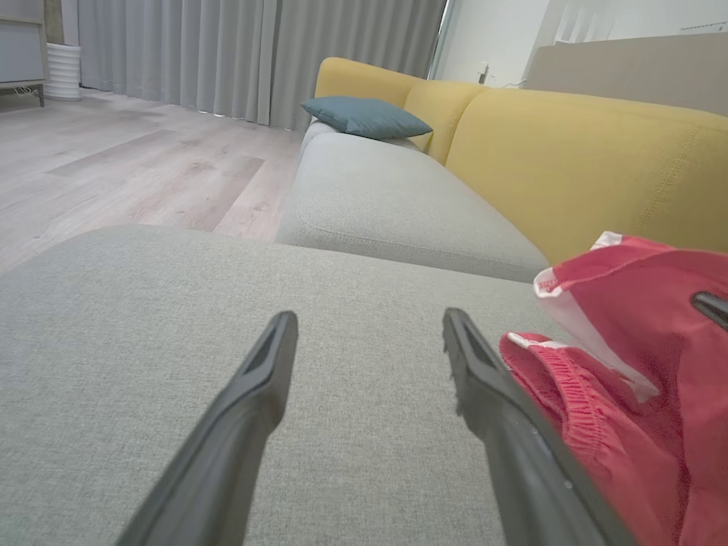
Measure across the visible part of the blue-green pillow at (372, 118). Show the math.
Physical size ≈ 64.0 cm
Edge pixels: (302, 106), (431, 128)
Size in pixels = √((431 - 302)² + (128 - 106)²) = 131 px
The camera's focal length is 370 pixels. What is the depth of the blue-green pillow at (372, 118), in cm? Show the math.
Depth = focal length × physical size / size in pixels = 370 × 64.0 / 131 = 180.8 cm
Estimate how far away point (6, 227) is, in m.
1.032
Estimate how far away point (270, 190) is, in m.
1.818
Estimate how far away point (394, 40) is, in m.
3.279
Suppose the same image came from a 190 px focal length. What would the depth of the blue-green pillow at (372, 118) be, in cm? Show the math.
Depth = focal length × physical size / size in pixels = 190 × 64.0 / 131 = 92.8 cm
